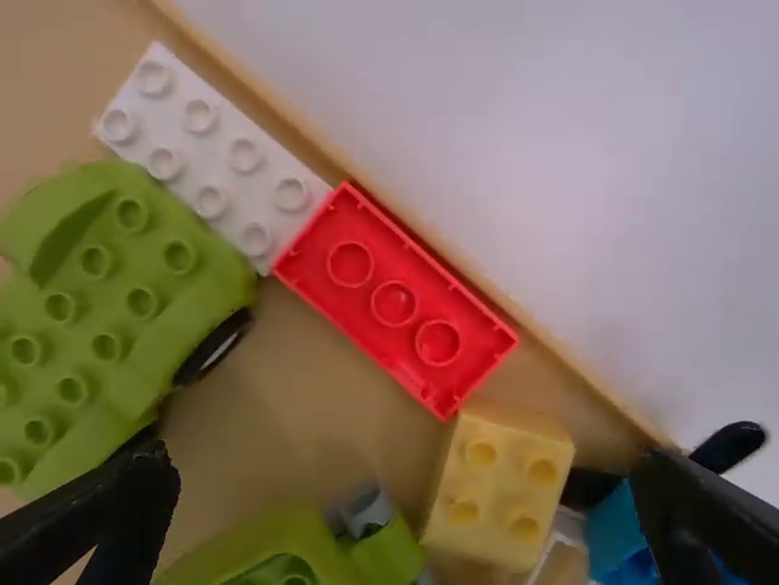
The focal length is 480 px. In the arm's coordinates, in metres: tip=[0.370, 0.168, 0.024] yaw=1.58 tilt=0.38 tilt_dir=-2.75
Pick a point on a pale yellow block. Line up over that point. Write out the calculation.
Pale yellow block: at (506, 460)
Where the gripper would land: (421, 406)
Error right in the image ≈ 0.023 m
Error up in the image ≈ -0.012 m
Image right, in the arm's axes = (cos(yaw), sin(yaw)) = (cos(1.58), sin(1.58)) = (-0.009, 1.000)
Image up, in the arm's axes = (-sin(yaw), cos(yaw)) = (-1.000, -0.009)
Move = error right × image right + error up × image up = 0.023 × (-0.009, 1.000) + (-0.012) × (-1.000, -0.009) = (0.012, 0.023) m
Target = tip + move = (0.370, 0.168) + (0.012, 0.023) = (0.382, 0.191) m
Length of the move = √(0.012² + 0.023²) = 0.026 m
Lined up already (within 0.02 m)? 0.026 ≥ 0.02, so no
